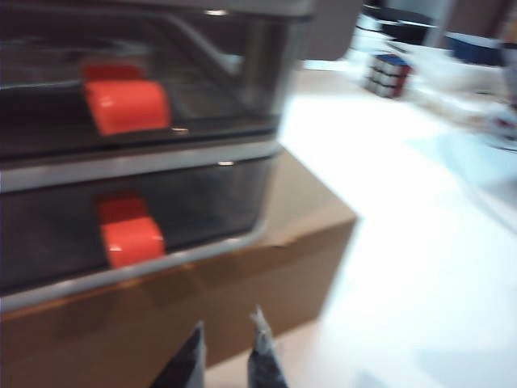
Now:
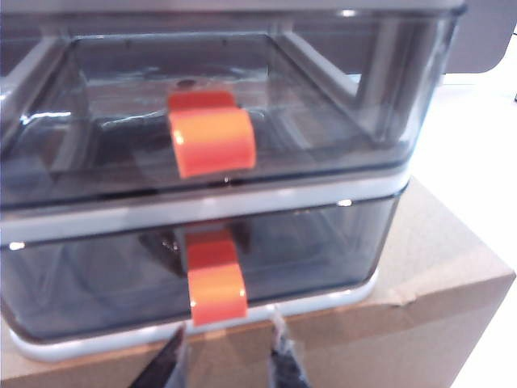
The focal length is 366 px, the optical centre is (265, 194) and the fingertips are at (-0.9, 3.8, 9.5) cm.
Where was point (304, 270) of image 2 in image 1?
[204, 221]
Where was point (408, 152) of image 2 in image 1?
[276, 122]
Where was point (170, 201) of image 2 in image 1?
[87, 160]
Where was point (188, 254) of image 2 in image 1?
[100, 211]
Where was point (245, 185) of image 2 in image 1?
[153, 146]
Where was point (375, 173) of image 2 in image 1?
[254, 138]
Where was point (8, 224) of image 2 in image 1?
out of view
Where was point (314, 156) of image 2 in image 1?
[208, 123]
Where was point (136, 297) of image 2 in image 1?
[51, 254]
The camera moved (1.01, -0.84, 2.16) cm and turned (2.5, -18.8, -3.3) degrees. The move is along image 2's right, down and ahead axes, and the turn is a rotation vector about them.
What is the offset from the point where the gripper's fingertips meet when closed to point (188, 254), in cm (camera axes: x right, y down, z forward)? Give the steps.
In image 1: (100, 211)
Lens distortion: small
Without the rotation = (100, 211) rotated by (-2.5, 18.8, 3.3) degrees = (229, 220)
Disparity in x = 229 - 188 = 41 px
Pixels from centre = 229 - 265 = -36 px
Depth = (focal length * move right - pixels from centre * move ahead) / disparity = (366 * 1.01 - (-36) * 2.16) / 41 = (369.66 - (-77.76)) / 41 = 447.42 / 41 = 10.9 cm
Right of the camera = (x - centre x) * depth / focal length = (188 - 265) * 10.9 / 366 = -2.3 cm
Down from the camera = (y - centre y) * depth / focal length = (254 - 194) * 10.9 / 366 = 1.8 cm
From the fingertips = (right, down, depth) - fingertips = (-2.3, 1.8, 10.9) - (-0.9, 3.8, 9.5) = (-1.4, -2.0, 1.4) cm
Is that point where the fingertips would close? no
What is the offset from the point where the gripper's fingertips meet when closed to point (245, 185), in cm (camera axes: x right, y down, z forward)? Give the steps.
In image 1: (153, 146)
Lens distortion: small
Without the rotation = (153, 146) rotated by (-2.5, 18.8, 3.3) degrees = (279, 161)
Disparity in x = 279 - 245 = 34 px
Pixels from centre = 279 - 265 = 14 px
Depth = (focal length * move right - pixels from centre * move ahead) / disparity = (366 * 1.01 - 14 * 2.16) / 34 = (369.66 - 30.24) / 34 = 339.42 / 34 = 10.0 cm
Right of the camera = (x - centre x) * depth / focal length = (245 - 265) * 10.0 / 366 = -0.5 cm
Down from the camera = (y - centre y) * depth / focal length = (185 - 194) * 10.0 / 366 = -0.2 cm
From the fingertips = (right, down, depth) - fingertips = (-0.5, -0.2, 10.0) - (-0.9, 3.8, 9.5) = (0.4, -4.0, 0.5) cm
Is that point where the fingertips would close? no
